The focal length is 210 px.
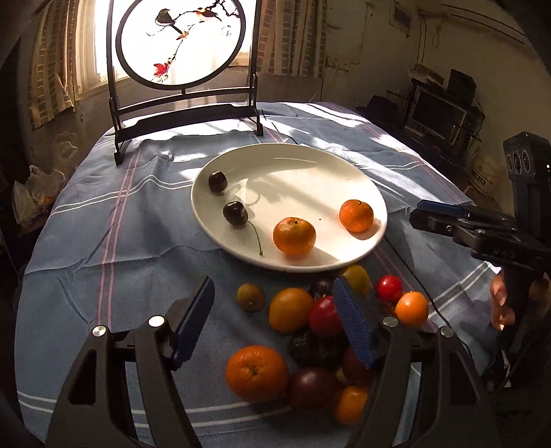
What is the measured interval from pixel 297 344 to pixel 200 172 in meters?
0.242

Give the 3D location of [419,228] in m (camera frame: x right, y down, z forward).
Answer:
(0.128, 0.003, 0.153)

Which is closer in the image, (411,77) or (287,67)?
(287,67)

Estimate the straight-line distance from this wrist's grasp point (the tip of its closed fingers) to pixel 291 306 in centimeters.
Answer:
4.2

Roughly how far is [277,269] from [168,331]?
122 mm

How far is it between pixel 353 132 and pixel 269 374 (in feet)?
2.074

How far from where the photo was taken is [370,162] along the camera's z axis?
16.94 inches

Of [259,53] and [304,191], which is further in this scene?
[259,53]

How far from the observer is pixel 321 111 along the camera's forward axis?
70.4 cm

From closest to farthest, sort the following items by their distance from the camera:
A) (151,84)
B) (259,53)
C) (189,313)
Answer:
(189,313) < (151,84) < (259,53)

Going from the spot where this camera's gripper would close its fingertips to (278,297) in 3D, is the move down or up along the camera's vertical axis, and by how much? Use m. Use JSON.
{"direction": "down", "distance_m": 0.023}

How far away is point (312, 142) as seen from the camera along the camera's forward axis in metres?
0.469

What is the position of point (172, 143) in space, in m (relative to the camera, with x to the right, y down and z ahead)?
(-0.228, -0.187, 0.414)

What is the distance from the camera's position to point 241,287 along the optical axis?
0.582 ft

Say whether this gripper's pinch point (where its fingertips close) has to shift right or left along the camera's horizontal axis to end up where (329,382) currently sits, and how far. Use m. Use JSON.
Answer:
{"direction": "right", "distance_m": 0.038}

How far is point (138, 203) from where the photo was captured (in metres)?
0.264

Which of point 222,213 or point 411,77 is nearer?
point 222,213

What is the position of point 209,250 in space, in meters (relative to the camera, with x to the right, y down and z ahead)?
(-0.070, 0.026, 0.227)

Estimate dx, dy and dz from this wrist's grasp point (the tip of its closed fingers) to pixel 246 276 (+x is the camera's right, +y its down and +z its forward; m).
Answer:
(-0.027, 0.016, 0.078)

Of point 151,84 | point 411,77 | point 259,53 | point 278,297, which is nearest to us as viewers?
point 278,297

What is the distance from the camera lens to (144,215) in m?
0.245

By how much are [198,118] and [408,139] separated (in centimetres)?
108.7

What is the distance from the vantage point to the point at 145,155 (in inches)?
14.41

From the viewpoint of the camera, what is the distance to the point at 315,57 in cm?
86.0

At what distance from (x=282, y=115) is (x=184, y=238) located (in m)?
0.540

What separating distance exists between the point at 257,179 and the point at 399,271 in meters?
0.244

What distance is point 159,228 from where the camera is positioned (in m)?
0.226
